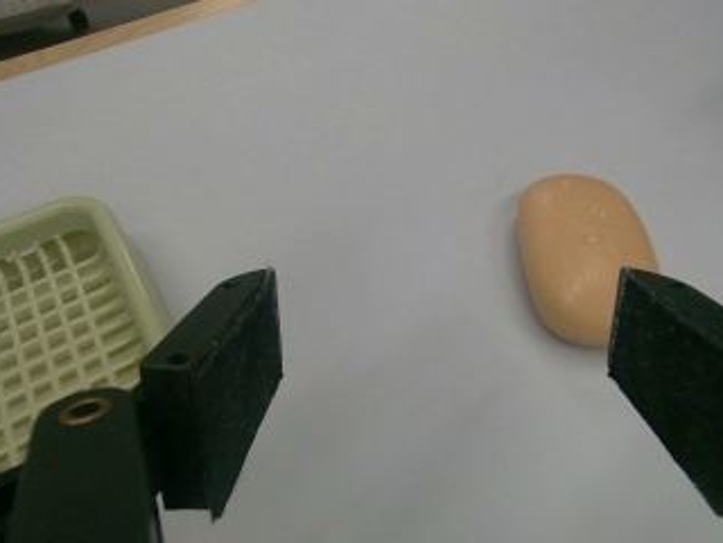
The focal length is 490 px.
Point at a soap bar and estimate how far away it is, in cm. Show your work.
Pixel: (581, 231)
Edges: (528, 278), (648, 238)
Size in pixels = √((648 - 528)² + (278 - 238)²) = 126 px
Real size ≈ 5.6 cm
Distance = focal length · real size / size in pixels = 490 · 5.6 / 126 = 21.8 cm
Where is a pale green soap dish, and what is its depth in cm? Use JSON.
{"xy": [41, 322], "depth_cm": 19.3}
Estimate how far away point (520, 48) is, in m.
0.349
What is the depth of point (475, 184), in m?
0.264
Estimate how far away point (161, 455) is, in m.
0.068
